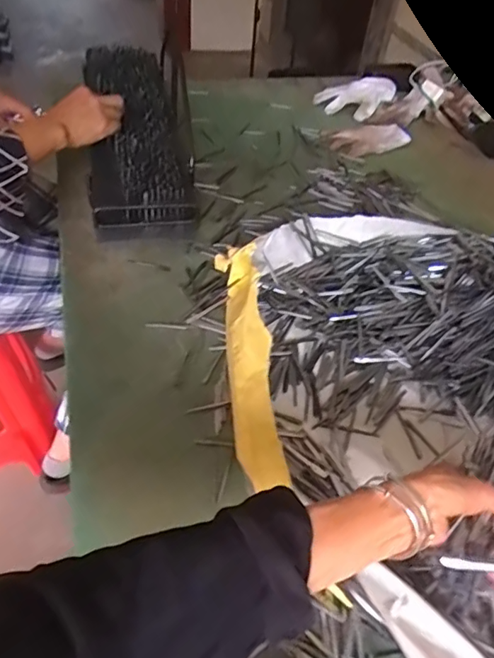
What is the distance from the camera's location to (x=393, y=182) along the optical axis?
93.8 centimetres

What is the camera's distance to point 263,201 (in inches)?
34.59

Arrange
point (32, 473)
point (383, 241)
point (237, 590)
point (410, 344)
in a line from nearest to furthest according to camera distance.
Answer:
1. point (237, 590)
2. point (410, 344)
3. point (383, 241)
4. point (32, 473)

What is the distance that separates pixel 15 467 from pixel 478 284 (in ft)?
3.066

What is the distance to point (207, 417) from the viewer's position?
22.53 inches

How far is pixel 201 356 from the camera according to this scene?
63.5 cm

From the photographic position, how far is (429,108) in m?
1.125

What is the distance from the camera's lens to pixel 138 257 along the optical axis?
2.512ft

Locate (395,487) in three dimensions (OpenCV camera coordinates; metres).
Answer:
(0.114, 0.121, 0.396)

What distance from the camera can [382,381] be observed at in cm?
62.6

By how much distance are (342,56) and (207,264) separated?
3.985 feet

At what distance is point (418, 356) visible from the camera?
0.646 meters

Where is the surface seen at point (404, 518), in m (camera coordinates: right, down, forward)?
(0.118, 0.141, 0.386)

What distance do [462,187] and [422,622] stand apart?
2.838 feet

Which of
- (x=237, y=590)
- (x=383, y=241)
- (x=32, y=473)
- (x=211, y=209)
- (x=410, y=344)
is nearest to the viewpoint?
(x=237, y=590)

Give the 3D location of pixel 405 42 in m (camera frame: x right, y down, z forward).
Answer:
(0.533, -0.962, 1.730)

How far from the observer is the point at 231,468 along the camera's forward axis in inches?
21.24

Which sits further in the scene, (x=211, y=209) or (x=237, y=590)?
(x=211, y=209)

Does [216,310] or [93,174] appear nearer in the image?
[216,310]

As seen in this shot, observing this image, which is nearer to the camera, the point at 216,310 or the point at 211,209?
the point at 216,310

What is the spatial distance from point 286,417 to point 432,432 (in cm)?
16.9

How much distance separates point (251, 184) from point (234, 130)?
178 mm

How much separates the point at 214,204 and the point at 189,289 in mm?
221
